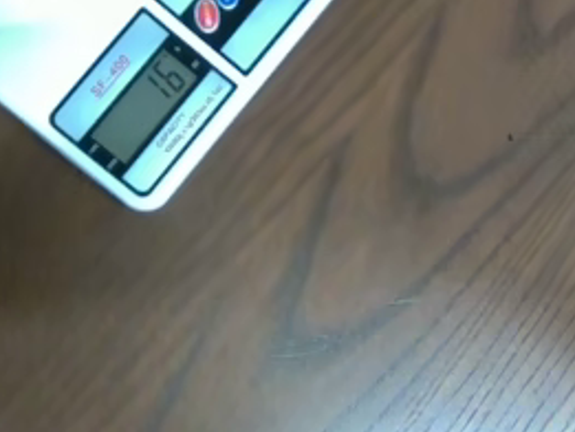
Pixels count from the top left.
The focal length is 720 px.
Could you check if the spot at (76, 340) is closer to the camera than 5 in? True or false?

false

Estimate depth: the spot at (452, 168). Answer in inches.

approx. 13.9 in

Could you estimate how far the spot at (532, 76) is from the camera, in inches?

approx. 14.4 in

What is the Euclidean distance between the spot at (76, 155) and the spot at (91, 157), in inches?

approx. 0.3 in

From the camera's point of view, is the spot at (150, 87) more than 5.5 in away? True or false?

true

